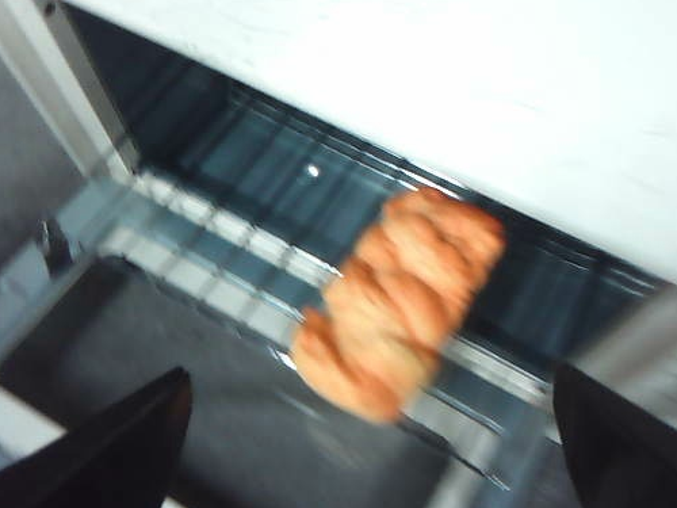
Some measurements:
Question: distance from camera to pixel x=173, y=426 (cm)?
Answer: 11.4 cm

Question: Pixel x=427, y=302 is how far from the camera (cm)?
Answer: 23.4 cm

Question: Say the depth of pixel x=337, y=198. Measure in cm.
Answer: 36.2 cm

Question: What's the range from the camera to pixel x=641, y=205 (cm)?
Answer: 15.2 cm

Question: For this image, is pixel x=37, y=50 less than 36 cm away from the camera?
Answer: Yes

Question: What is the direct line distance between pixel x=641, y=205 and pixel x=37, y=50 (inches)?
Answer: 9.3 in

